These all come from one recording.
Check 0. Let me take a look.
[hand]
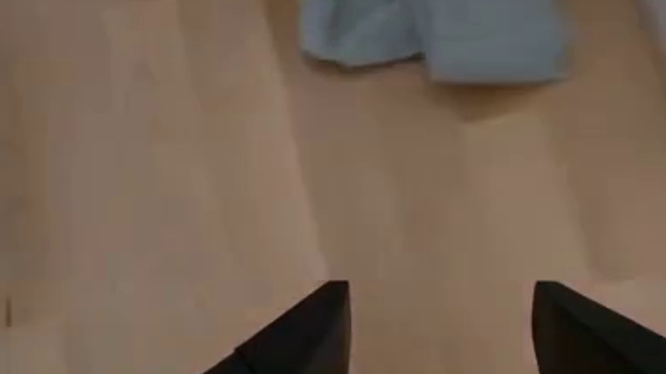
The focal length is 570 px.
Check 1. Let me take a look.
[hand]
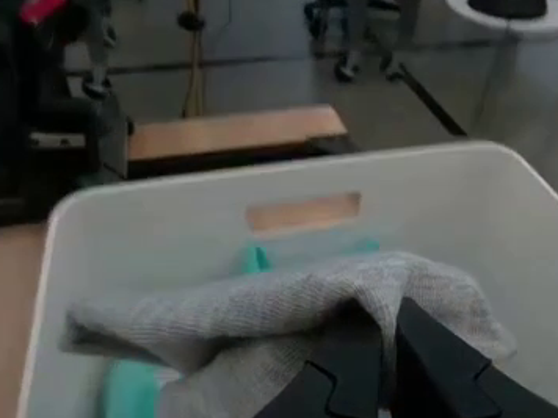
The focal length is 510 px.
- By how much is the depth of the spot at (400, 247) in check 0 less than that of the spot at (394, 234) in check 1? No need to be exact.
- 77 mm
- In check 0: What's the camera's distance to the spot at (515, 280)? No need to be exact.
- 286 mm
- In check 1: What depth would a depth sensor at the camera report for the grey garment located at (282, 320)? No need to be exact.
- 105 mm
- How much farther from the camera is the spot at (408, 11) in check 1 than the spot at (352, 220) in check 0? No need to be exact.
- 1937 mm
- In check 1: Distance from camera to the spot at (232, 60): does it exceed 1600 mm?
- yes
